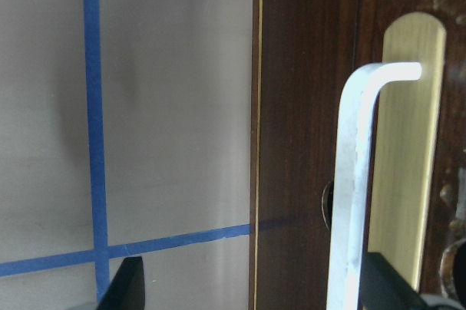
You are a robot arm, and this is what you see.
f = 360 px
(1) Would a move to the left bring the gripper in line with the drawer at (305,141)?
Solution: nope
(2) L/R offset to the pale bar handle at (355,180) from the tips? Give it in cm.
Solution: 4.3 cm right
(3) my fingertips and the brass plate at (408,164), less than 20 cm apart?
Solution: yep
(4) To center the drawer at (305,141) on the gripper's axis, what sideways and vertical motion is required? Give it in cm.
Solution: 4.2 cm right, then 4.4 cm up
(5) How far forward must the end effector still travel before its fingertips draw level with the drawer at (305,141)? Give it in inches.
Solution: 3.2 in
